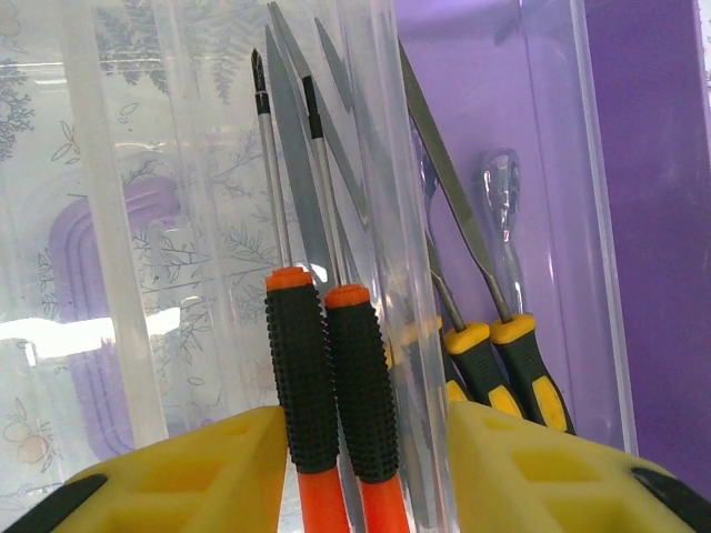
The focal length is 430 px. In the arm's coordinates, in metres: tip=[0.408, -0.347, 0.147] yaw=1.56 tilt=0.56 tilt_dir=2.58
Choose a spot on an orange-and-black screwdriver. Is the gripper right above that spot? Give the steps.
Orange-and-black screwdriver: at (294, 317)
Spot straight below the gripper: (362, 420)
Error right in the picture ≈ -0.014 m
Error up in the picture ≈ 0.023 m
Picture right, in the arm's axes = (cos(yaw), sin(yaw)) = (cos(1.56), sin(1.56)) = (0.011, 1.000)
Picture up, in the arm's axes = (-sin(yaw), cos(yaw)) = (-1.000, 0.011)
Move = error right × picture right + error up × picture up = -0.014 × (0.011, 1.000) + 0.023 × (-1.000, 0.011) = (-0.023, -0.014) m
Target = tip + move = (0.408, -0.347) + (-0.023, -0.014) = (0.385, -0.361) m
Distance to move = √((-0.023)² + (-0.014)²) = 0.027 m
Lined up (within 0.02 m)? 0.027 ≥ 0.02, so no
